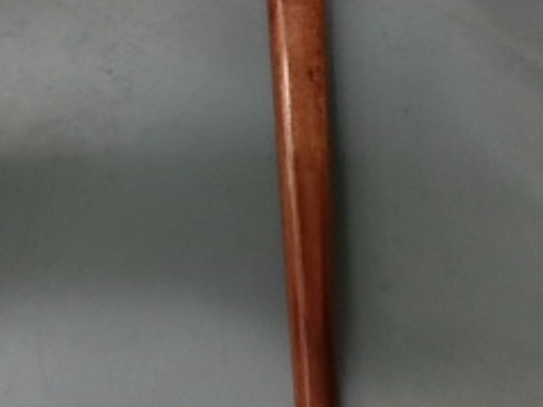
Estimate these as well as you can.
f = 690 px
Let me know the depth of the surface at (314,98). (in inches) Number only. 5.3
What's the camera depth reading for the surface at (85,192), in inches? Number only. 5.4
How much distance separates the camera from the surface at (244,176), in inches? Number only. 5.5
Distance of the surface at (487,283) from the lens, in inches? Number only. 5.9
More than 10 in between the camera and the surface at (51,287)? no
